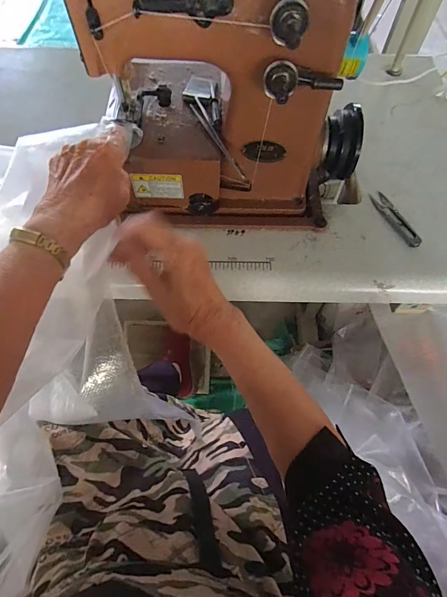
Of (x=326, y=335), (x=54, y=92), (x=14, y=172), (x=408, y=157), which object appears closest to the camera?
(x=14, y=172)

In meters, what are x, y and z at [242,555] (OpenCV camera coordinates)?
(0.022, 0.305, 0.416)

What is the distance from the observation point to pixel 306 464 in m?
0.31

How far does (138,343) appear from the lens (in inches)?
39.77

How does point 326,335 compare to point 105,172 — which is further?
point 326,335

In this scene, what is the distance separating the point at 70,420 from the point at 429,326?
627 mm

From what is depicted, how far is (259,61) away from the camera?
0.33 meters

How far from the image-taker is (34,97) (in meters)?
0.63

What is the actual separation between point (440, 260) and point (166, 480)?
1.595ft

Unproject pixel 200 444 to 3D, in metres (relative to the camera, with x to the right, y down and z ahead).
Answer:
(-0.044, 0.277, 0.666)

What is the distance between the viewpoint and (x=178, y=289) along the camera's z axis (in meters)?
0.31

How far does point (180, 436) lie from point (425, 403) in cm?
48.8

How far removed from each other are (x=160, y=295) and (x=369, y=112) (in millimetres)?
533

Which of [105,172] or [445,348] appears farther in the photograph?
[445,348]

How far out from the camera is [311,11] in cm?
28.9

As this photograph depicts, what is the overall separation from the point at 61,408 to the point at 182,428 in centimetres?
39.5

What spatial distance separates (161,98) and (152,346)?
699mm

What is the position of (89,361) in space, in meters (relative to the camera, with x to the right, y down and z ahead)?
(-0.136, 0.064, 0.356)

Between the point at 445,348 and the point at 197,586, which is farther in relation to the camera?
the point at 445,348

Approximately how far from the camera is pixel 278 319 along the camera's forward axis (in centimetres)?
114.6

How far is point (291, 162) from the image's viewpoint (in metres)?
0.45

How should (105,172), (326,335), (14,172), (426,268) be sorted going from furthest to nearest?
(326,335)
(426,268)
(14,172)
(105,172)

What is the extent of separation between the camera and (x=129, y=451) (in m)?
0.56
